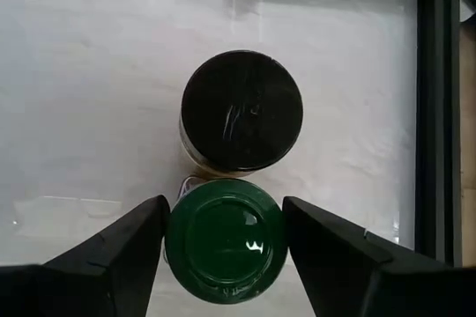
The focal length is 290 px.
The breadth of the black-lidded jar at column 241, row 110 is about 4.2 cm.
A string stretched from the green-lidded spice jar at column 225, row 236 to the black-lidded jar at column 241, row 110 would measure 4.3 cm.
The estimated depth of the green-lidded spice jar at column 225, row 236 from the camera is 9.5 cm.
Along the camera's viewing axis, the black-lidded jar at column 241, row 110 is 9.8 cm out.
